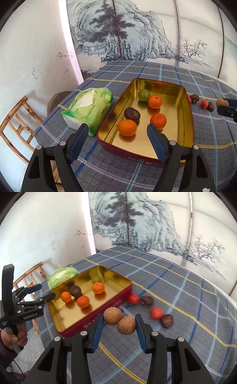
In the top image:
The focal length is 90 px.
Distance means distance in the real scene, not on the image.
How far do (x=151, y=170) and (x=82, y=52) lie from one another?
990 mm

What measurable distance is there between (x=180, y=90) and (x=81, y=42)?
89.5 centimetres

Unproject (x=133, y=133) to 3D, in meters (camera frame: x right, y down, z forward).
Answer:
(0.032, 0.068, 0.177)

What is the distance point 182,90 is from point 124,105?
19.2 centimetres

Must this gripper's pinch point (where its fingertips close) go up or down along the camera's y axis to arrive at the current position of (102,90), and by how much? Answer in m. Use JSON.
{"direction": "up", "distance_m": 0.061}

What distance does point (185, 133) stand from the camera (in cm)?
15.7

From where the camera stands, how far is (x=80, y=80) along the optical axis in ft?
3.393

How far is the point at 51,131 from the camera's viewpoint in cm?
21.1

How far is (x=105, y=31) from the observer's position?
0.595 metres

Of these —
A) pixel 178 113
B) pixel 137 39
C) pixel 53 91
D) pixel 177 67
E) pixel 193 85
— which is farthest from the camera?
pixel 53 91

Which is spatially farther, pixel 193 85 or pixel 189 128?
pixel 193 85

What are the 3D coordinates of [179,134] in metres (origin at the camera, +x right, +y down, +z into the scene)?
(0.145, 0.081, 0.170)

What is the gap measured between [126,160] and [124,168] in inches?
0.73

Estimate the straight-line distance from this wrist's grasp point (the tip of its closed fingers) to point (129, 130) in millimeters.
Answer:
56

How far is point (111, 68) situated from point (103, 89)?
33.4cm

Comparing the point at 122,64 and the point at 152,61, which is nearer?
the point at 122,64

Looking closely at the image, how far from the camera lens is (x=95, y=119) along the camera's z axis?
7.19 inches

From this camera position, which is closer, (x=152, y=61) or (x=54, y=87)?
(x=152, y=61)

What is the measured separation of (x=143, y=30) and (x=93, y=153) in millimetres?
783

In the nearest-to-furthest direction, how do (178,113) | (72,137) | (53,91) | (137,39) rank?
(72,137) < (178,113) < (137,39) < (53,91)

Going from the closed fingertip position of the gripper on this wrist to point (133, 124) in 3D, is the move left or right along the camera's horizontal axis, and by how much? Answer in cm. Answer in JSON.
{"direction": "right", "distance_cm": 3.1}

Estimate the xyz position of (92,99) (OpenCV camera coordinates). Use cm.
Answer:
(-6.3, -0.2, 21.7)

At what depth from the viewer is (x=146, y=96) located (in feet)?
0.833

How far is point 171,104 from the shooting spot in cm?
24.9

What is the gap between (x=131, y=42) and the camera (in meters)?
0.621

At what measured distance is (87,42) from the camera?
693mm

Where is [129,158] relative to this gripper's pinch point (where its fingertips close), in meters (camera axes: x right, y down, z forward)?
(0.021, 0.069, 0.008)
